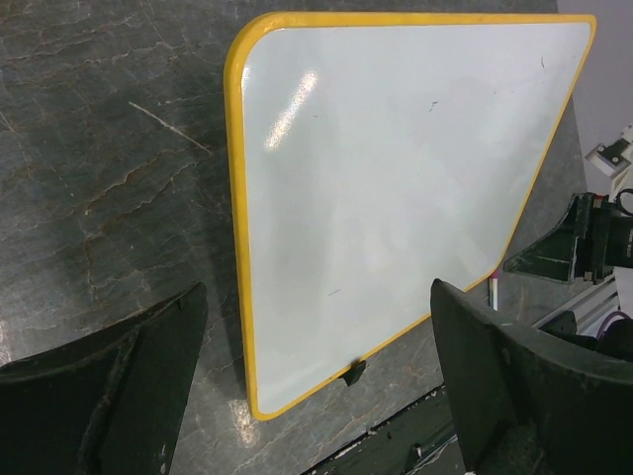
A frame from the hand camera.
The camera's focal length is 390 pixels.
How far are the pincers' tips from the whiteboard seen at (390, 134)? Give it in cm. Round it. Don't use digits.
twelve centimetres
